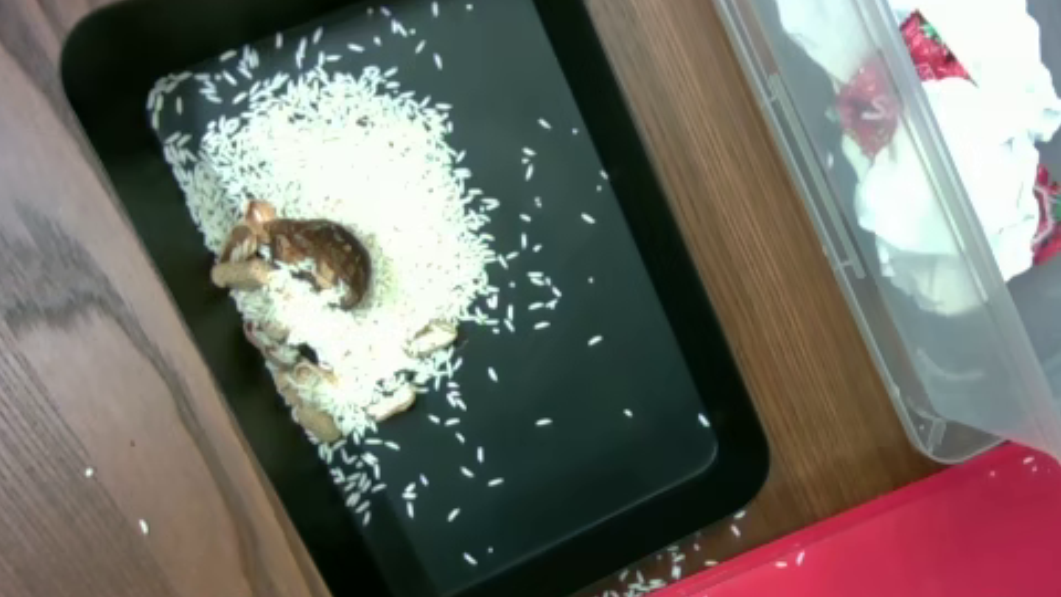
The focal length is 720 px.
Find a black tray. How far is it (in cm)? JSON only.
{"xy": [620, 483], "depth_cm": 34.0}
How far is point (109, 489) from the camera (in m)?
0.299
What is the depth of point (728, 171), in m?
0.339
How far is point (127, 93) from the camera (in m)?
0.277
